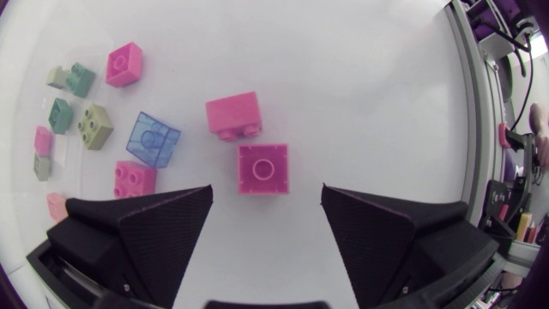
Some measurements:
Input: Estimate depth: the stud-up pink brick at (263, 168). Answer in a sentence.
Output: I'd say 12.2 cm.
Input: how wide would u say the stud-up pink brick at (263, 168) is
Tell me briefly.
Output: About 3.1 cm, judging by the image.
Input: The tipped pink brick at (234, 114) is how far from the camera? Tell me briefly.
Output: 11.2 cm from the camera.
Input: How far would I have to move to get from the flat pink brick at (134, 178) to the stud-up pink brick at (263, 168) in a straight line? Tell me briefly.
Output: Estimated: 10.0 cm.
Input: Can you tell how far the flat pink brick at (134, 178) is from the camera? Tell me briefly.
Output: 12.1 cm from the camera.
